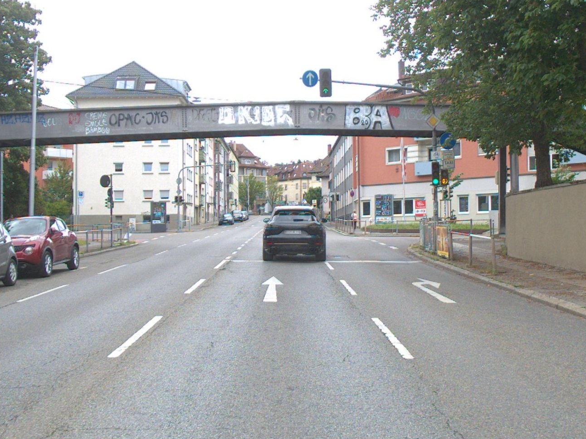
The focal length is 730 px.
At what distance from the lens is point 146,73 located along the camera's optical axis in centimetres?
7544

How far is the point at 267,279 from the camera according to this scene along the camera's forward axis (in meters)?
16.6

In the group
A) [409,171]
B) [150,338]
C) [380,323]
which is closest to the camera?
[150,338]

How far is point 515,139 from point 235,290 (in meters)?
12.5

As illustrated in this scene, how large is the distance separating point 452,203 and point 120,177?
33308 millimetres

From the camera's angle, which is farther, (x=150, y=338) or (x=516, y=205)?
(x=516, y=205)

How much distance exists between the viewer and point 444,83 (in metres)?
25.8

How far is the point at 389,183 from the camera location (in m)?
62.7

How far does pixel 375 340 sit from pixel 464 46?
34.4 ft

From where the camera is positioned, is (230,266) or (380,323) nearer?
(380,323)

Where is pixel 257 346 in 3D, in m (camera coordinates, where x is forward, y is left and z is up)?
(8.33, 0.40, -1.38)

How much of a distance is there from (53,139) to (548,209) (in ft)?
77.5

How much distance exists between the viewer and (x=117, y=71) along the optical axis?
7537cm

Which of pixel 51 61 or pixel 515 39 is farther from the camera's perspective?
pixel 51 61

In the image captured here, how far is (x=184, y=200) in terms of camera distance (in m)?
68.5

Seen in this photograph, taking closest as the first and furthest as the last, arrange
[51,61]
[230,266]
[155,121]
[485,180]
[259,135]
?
[230,266]
[155,121]
[259,135]
[51,61]
[485,180]

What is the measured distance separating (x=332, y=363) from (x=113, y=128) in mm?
26839

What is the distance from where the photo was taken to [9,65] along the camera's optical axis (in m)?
38.4

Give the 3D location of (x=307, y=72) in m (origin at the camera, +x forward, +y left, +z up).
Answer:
(26.50, -0.52, 5.09)

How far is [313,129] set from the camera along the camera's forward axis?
3256 centimetres

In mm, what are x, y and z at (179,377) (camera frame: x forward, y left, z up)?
(6921, 1070, -1416)

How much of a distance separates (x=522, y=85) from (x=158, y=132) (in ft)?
64.1

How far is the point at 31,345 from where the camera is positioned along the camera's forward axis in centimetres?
894
